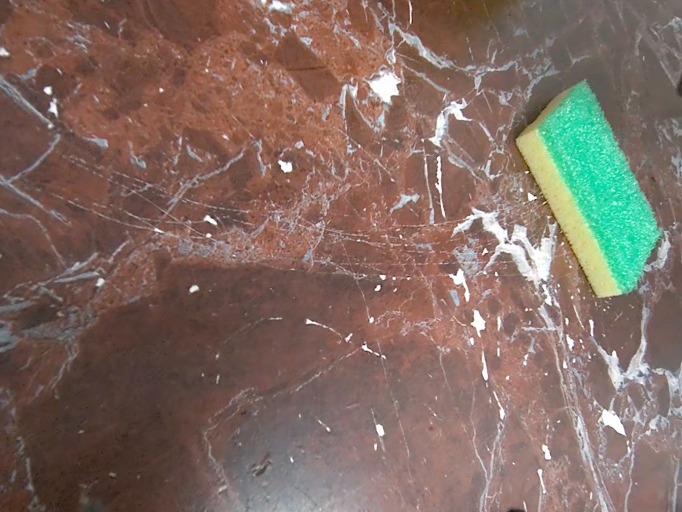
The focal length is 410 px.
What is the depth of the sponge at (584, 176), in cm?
25.5
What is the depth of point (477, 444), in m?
0.207
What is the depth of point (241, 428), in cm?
15.1
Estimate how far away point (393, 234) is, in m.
0.200
